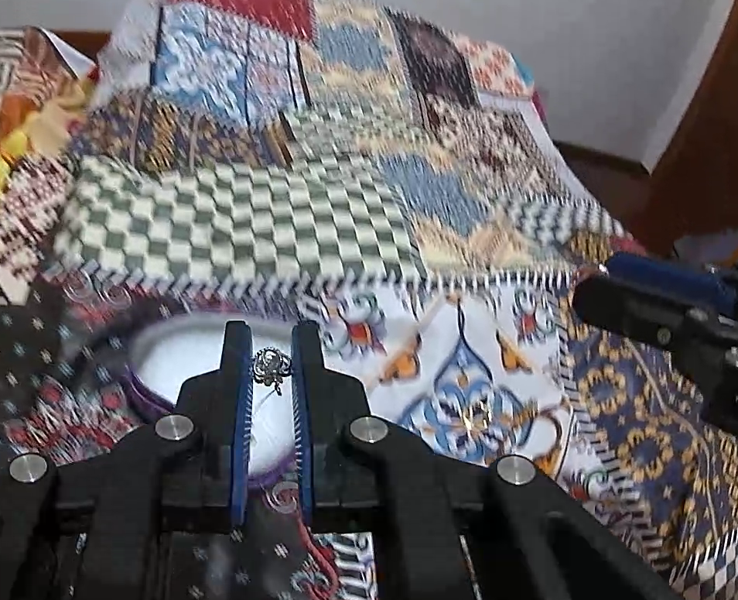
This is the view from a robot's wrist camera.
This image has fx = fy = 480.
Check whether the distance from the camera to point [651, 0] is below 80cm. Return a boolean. false
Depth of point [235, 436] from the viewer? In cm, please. 8.2cm
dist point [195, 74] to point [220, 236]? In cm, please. 29.5cm
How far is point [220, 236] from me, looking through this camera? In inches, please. 12.4in
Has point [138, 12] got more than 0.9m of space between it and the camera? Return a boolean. false
